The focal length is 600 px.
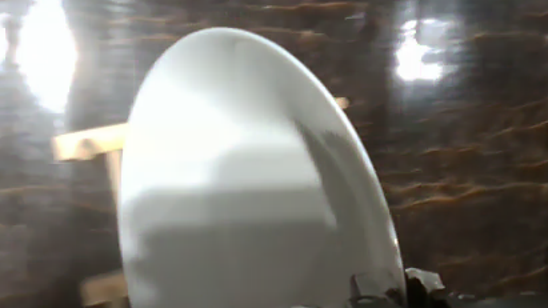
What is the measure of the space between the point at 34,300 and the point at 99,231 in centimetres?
7.0

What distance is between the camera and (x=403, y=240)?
1.848ft

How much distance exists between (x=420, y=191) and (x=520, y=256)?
0.134m

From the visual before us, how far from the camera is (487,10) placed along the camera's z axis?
0.576 m

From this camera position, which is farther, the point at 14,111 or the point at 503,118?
the point at 503,118

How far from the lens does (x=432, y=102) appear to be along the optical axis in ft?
1.851

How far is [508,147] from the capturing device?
0.591 m

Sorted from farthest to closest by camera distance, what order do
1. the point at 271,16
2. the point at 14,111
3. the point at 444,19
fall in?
1. the point at 444,19
2. the point at 271,16
3. the point at 14,111

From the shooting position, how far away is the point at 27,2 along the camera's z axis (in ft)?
1.515

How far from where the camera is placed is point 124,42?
1.585 feet

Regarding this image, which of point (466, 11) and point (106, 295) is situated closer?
point (106, 295)

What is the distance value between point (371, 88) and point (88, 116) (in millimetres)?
245

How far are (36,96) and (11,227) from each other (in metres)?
0.101

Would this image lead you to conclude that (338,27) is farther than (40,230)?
Yes

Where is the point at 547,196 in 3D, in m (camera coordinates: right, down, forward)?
(0.278, 0.043, 0.608)

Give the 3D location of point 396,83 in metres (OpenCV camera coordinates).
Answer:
(0.113, -0.065, 0.552)

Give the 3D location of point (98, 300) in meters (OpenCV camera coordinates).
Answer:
(-0.135, 0.112, 0.469)

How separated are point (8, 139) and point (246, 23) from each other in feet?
0.681

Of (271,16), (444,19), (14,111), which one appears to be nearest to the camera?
(14,111)

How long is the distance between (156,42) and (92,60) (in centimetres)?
5.2

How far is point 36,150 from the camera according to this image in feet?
1.538

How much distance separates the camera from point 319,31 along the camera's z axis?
52.8 centimetres

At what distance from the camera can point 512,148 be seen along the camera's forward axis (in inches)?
23.34
